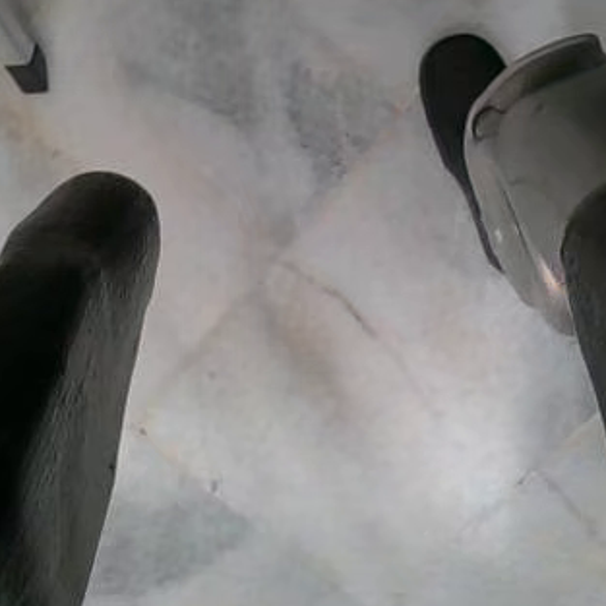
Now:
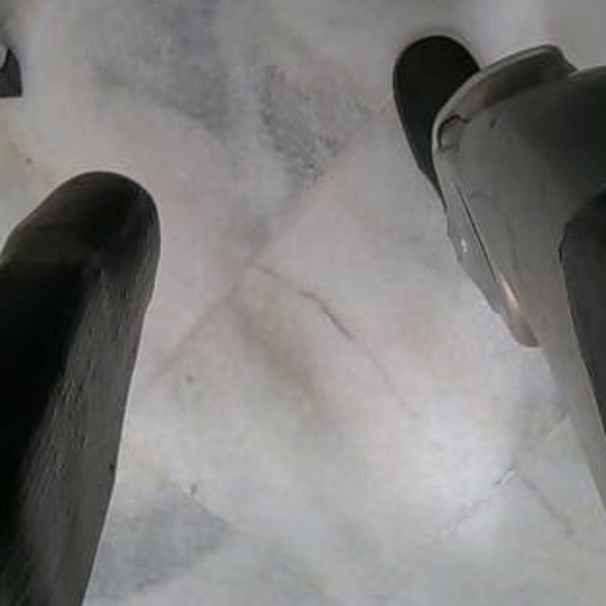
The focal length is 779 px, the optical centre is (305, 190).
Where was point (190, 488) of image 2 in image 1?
[211, 485]
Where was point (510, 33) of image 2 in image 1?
[538, 30]
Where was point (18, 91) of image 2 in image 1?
[44, 86]
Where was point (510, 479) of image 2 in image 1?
[532, 478]
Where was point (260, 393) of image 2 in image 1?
[282, 390]
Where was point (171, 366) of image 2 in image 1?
[193, 362]
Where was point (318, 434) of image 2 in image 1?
[339, 432]
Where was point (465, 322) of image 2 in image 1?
[489, 320]
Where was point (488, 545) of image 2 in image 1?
[509, 545]
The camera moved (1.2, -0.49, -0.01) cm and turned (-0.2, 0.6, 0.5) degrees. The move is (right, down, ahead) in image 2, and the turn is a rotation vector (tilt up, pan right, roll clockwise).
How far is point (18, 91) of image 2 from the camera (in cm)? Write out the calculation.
Same point in image 1: (44, 86)
Lens distortion: small
Without the rotation = (44, 86) rotated by (0.2, -0.6, -0.5) degrees = (34, 85)
Parallax in x = 34 − 18 = 16 px
Pixels from centre = 34 − 305 = -271 px
Depth = (focal length × move right − pixels from centre × move ahead) ÷ parallax = (779 × 1.2 − (-271) × (-0.01)) ÷ 16 = (934.8 − 2.71) ÷ 16 = 932.09 ÷ 16 = 58.3 cm
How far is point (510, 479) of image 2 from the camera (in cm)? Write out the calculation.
Same point in image 1: (532, 478)
Lens distortion: small
Without the rotation = (532, 478) rotated by (0.2, -0.6, -0.5) degrees = (525, 472)
Parallax in x = 525 − 510 = 15 px
Pixels from centre = 525 − 305 = 220 px
Depth = (focal length × move right − pixels from centre × move ahead) ÷ parallax = (779 × 1.2 − 220 × (-0.01)) ÷ 15 = (934.8 − (-2.2)) ÷ 15 = 937 ÷ 15 = 62.5 cm
